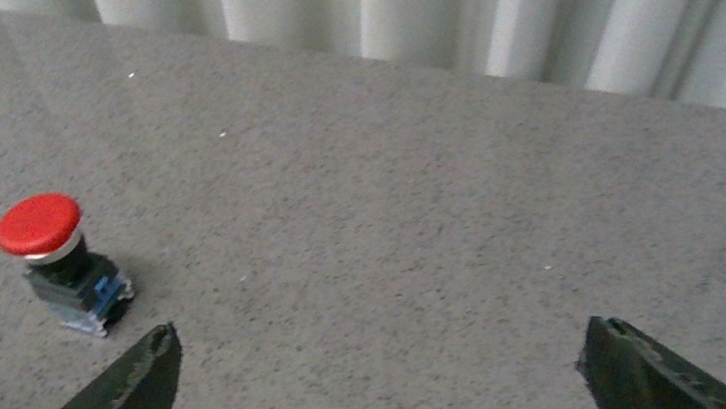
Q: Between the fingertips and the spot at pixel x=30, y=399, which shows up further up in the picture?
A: the fingertips
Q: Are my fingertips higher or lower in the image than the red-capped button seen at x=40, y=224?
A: lower
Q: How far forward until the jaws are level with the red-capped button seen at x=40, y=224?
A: 14.5 centimeters
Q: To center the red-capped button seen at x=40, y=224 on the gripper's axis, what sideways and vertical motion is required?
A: left 14.5 centimeters, down 6.2 centimeters
